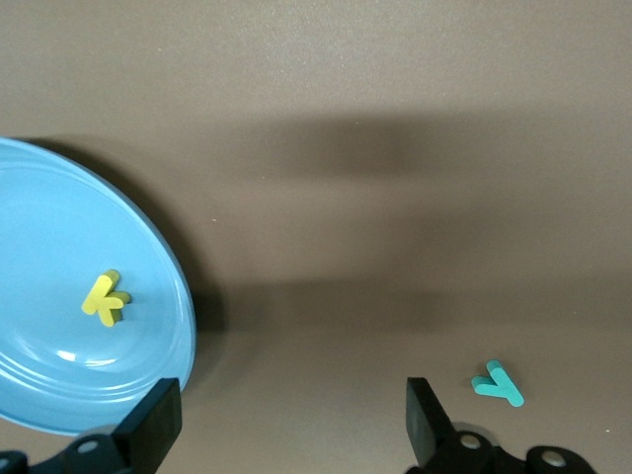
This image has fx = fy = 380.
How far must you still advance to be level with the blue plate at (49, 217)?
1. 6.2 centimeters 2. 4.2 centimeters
1. 6.2 centimeters
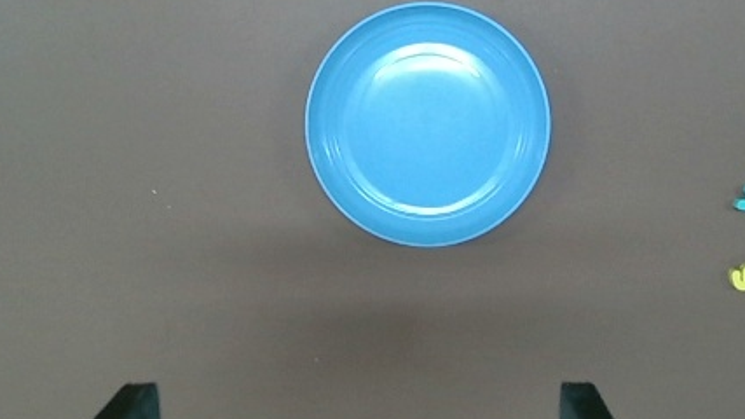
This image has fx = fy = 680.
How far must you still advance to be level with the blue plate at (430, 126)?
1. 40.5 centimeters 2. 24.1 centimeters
1. 40.5 centimeters
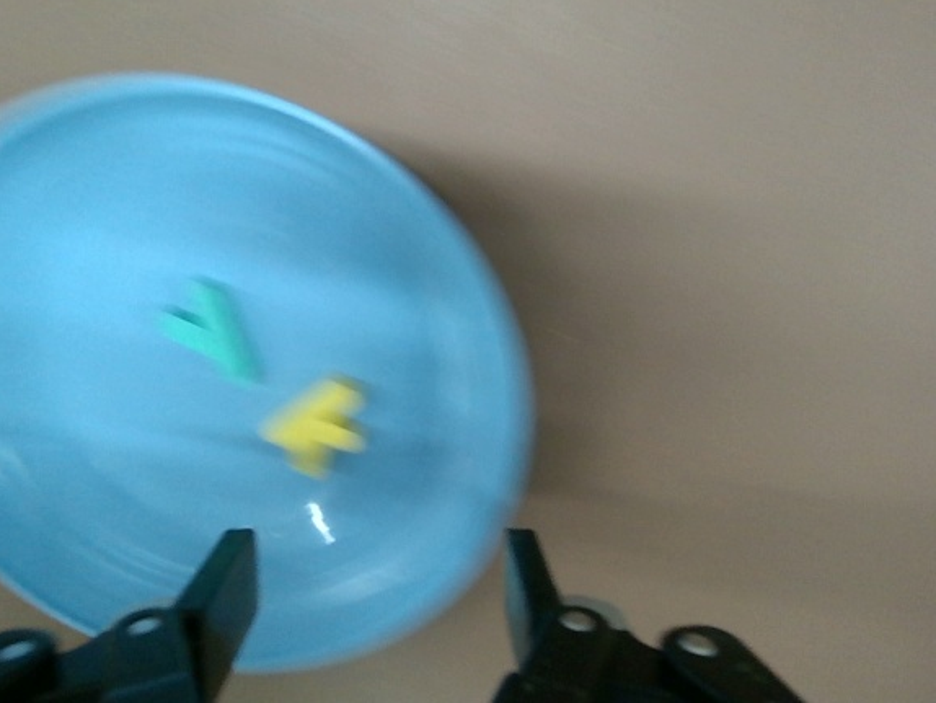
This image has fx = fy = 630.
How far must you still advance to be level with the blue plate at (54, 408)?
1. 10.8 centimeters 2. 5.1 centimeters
2. 5.1 centimeters
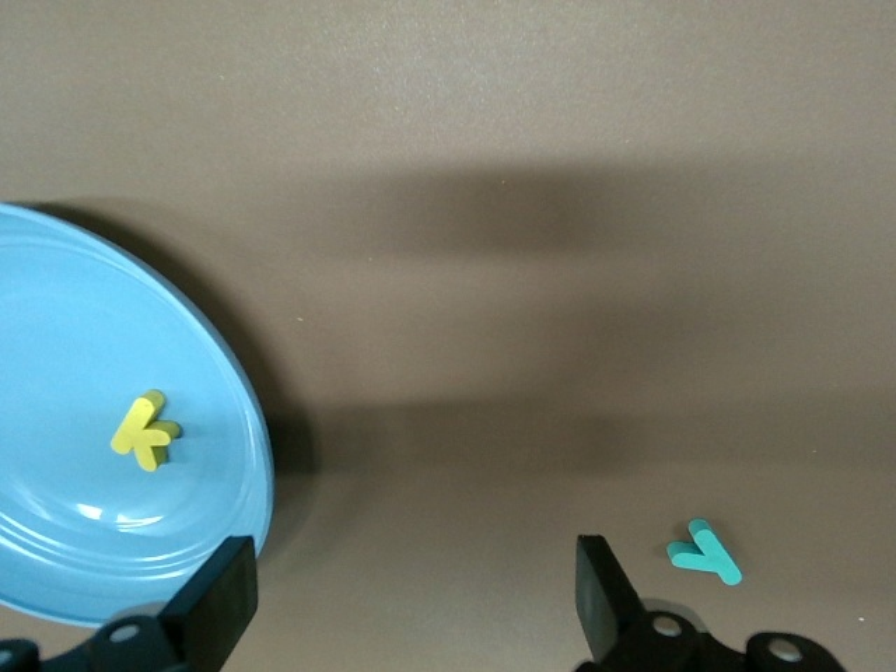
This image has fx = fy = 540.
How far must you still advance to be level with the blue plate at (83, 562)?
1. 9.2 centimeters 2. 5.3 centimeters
1. 9.2 centimeters
